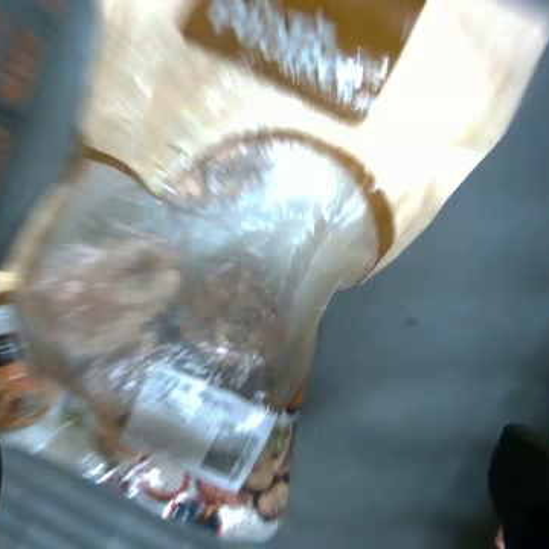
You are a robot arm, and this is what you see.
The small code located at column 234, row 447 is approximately 0.016 m in width.
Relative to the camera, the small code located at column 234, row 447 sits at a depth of 0.188 m.
